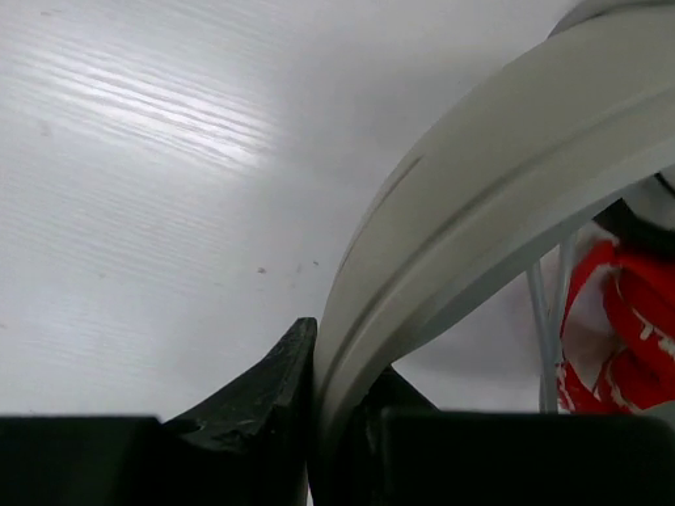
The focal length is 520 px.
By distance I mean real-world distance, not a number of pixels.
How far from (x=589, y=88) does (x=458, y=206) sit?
0.089 feet

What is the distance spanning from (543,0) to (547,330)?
0.640 ft

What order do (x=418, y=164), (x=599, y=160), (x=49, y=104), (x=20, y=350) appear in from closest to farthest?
1. (x=599, y=160)
2. (x=418, y=164)
3. (x=49, y=104)
4. (x=20, y=350)

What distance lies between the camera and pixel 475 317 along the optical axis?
32.4 cm

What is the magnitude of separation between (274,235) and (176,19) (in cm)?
12.3

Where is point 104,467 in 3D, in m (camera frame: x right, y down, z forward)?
(-0.015, 0.014, 0.033)

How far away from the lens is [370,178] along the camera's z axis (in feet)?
0.979

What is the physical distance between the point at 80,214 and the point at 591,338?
32.1cm

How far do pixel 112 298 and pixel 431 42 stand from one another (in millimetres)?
231

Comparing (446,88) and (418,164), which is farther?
(446,88)

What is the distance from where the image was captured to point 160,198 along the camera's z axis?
29.1 cm

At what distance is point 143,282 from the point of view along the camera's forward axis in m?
0.301

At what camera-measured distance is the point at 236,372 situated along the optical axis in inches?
12.57

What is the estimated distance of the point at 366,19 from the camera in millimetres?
278

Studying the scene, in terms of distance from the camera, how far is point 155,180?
288mm

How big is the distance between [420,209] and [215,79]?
0.726ft

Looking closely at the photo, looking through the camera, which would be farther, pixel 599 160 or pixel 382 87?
pixel 382 87

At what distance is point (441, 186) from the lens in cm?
8.9

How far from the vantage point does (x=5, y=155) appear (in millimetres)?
279

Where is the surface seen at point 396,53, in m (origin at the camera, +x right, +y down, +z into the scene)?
(0.032, -0.109, 0.284)

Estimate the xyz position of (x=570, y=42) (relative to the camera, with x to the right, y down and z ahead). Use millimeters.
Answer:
(41, -37, 89)

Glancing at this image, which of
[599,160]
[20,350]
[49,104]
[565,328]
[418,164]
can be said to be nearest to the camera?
[599,160]

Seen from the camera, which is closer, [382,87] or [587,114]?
[587,114]
